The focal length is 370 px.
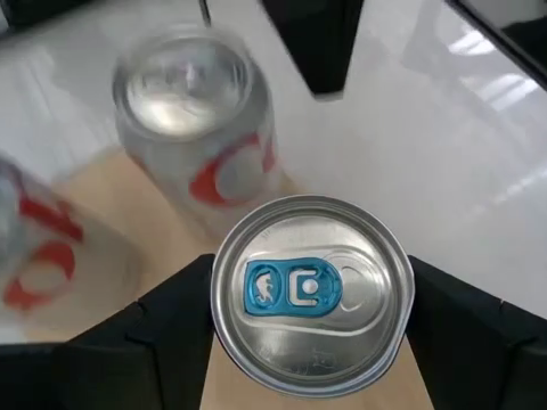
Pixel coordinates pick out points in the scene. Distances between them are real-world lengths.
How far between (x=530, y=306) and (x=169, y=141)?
288 millimetres

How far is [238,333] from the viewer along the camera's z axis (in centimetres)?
8.7

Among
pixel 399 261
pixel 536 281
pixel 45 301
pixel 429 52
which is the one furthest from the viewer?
pixel 429 52

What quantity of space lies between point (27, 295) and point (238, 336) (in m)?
0.124

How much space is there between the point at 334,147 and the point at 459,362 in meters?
0.284

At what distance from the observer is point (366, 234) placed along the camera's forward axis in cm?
9.5

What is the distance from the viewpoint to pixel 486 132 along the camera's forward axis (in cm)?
34.3

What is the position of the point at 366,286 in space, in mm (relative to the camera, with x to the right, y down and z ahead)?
(23, 20, 90)

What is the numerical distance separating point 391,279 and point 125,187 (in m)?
0.233

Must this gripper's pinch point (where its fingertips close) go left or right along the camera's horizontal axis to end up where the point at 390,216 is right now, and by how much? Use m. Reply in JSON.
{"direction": "right", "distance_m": 0.089}

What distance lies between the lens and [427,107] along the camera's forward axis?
35.8 cm

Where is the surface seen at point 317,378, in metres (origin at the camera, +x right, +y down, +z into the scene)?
(0.010, 0.040, 0.084)

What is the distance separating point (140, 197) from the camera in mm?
271

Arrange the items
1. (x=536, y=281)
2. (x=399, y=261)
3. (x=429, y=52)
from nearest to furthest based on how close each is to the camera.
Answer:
(x=399, y=261), (x=536, y=281), (x=429, y=52)

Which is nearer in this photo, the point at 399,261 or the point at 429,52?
the point at 399,261

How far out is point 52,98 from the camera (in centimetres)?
36.8

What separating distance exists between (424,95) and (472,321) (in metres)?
0.341

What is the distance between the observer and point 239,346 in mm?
86

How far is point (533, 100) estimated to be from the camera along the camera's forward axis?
0.353m

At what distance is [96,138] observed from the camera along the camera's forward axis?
345mm

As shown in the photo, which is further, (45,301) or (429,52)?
(429,52)

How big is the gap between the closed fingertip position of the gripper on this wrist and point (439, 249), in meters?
0.228

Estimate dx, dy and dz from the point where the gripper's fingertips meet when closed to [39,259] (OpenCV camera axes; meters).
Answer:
(-0.109, 0.003, 0.044)

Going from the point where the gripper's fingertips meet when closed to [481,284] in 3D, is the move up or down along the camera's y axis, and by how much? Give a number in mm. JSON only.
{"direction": "down", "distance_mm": 42}

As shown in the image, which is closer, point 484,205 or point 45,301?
point 45,301

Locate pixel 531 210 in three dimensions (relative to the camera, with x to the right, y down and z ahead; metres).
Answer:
(0.217, 0.004, 0.308)

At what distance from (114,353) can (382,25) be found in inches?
17.24
